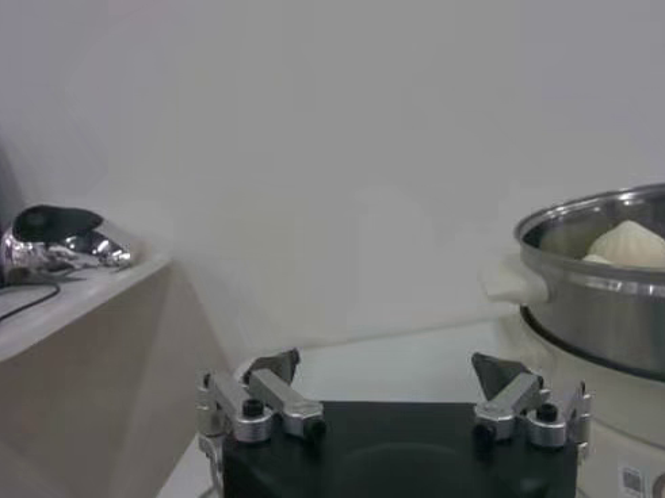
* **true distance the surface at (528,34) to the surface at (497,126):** 13.0 centimeters.
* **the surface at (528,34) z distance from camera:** 60.0 centimeters.
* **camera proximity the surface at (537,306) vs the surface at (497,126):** The surface at (537,306).
